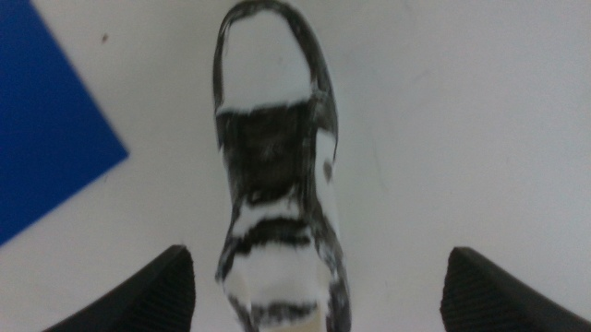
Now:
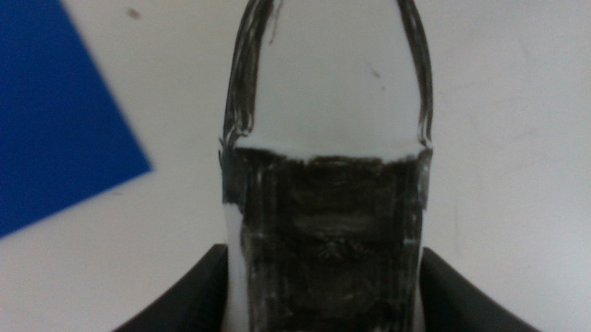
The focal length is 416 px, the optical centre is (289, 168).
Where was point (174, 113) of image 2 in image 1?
[139, 108]
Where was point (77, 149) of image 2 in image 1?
[73, 148]
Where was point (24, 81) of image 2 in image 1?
[29, 103]
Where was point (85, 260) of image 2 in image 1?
[91, 234]
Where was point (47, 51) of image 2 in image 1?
[42, 77]
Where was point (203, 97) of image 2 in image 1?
[158, 92]
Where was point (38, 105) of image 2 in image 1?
[41, 119]
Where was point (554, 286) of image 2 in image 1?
[475, 203]
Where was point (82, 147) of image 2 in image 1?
[76, 145]
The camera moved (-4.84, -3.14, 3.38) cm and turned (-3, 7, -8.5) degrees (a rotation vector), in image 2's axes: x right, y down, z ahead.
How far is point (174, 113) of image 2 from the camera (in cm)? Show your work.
Match in image 1: (139, 108)
Lens distortion: small
Corrected for the turn = (139, 108) rotated by (3, -7, 8.5) degrees = (90, 55)
Shift in x = 90 − 174 = -84 px
Pixels from centre = 90 − 289 = -199 px
Depth = (focal length × move right − pixels from centre × move ahead) / shift = (416 × (-4.84) − (-199) × 3.38) / (-84) = (-2013.44 − (-672.62)) / (-84) = -1340.82 / (-84) = 16.0 cm
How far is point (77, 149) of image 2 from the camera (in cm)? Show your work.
Match in image 1: (73, 148)
Lens distortion: small
Corrected for the turn = (73, 148) rotated by (3, -7, 8.5) degrees = (10, 85)
Shift in x = 10 − 77 = -67 px
Pixels from centre = 10 − 289 = -279 px
Depth = (focal length × move right − pixels from centre × move ahead) / shift = (416 × (-4.84) − (-279) × 3.38) / (-67) = (-2013.44 − (-943.02)) / (-67) = -1070.42 / (-67) = 16.0 cm
